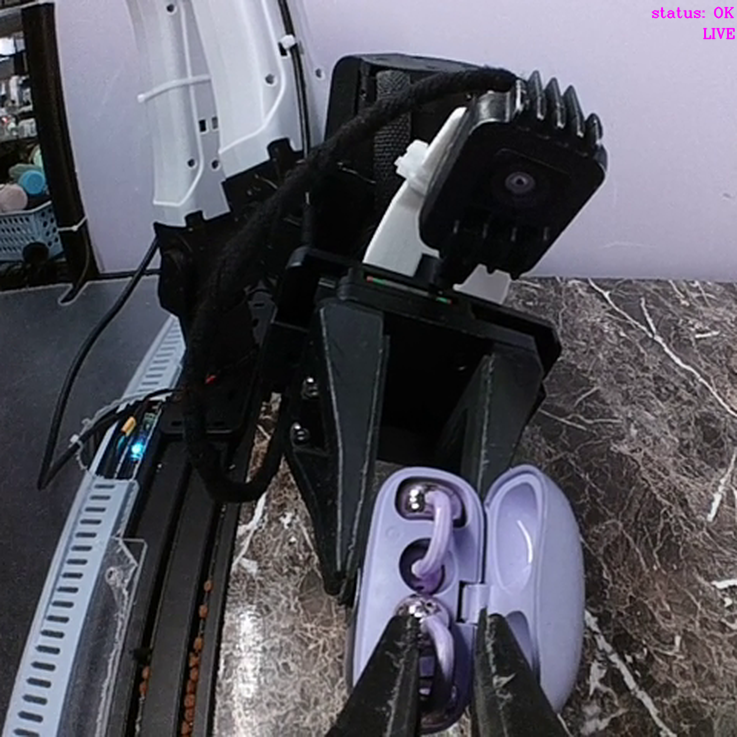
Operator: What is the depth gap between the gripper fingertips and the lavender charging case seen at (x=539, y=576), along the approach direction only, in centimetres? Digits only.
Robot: 1.0
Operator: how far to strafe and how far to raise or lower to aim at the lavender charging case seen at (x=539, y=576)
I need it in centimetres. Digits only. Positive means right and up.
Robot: [1.9, 0.6]
